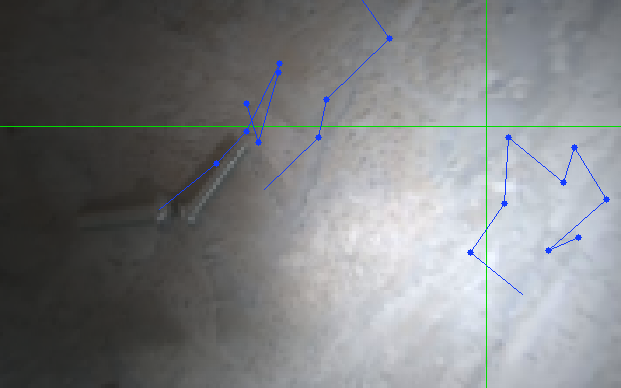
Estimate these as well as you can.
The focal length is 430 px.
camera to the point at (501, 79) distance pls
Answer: 109 mm
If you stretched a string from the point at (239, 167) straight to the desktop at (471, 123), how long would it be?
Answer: 53 mm
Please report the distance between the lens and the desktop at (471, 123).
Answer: 110 mm
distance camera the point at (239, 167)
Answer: 98 mm
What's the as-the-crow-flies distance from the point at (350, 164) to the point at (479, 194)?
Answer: 32 mm
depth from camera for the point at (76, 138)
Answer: 87 mm
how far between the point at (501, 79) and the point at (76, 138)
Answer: 95 mm
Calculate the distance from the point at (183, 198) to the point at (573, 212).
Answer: 93 mm
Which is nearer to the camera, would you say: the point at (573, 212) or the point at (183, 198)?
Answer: the point at (183, 198)
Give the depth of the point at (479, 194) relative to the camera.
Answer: 115 mm
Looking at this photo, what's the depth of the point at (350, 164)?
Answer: 105 mm
